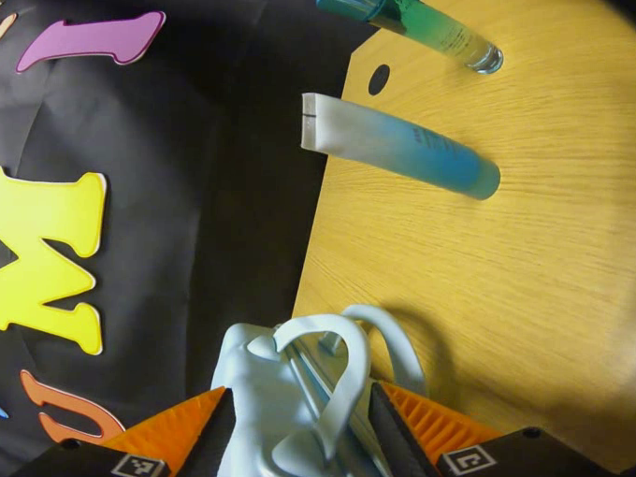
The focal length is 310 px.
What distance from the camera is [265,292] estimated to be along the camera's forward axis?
457mm

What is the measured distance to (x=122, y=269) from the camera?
389 millimetres

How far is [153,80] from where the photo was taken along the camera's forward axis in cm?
35.3

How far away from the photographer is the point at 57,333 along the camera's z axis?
36.6 cm

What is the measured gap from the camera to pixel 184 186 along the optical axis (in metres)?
0.398

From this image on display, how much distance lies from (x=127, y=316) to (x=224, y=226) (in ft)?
0.787

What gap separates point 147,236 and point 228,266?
0.137 m

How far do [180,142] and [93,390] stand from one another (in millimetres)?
570

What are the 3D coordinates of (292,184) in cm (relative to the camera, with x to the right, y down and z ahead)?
(-3.8, -9.3, 44.4)

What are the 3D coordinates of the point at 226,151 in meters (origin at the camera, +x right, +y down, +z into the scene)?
(-0.132, -0.147, 0.407)

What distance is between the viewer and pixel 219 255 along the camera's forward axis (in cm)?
42.7

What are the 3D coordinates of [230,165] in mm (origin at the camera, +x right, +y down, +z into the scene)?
(-127, -124, 412)

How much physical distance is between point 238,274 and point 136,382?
325 mm

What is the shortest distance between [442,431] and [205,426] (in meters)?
0.092

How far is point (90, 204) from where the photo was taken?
0.359 metres

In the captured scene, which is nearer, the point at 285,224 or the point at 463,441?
the point at 463,441

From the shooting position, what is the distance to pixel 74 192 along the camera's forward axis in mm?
349

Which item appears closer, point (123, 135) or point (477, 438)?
point (477, 438)

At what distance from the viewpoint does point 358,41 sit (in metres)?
0.423

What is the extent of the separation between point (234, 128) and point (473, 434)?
0.461m
